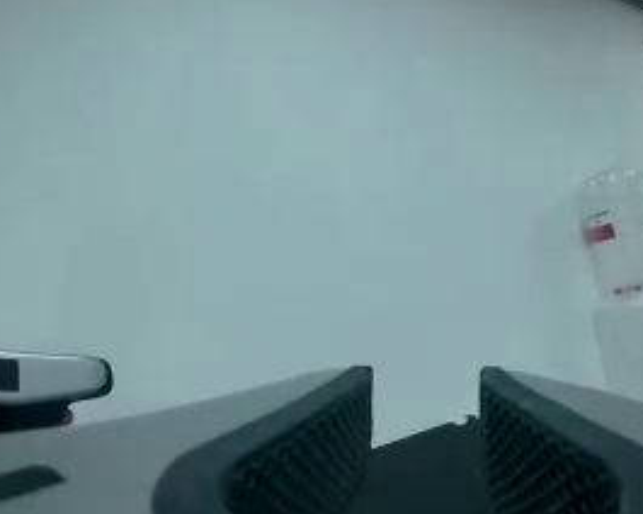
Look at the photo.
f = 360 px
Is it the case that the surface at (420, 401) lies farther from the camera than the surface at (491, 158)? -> No.
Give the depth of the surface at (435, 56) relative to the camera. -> 1207 mm.
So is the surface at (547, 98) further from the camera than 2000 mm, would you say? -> No.
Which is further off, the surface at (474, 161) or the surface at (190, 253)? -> The surface at (474, 161).
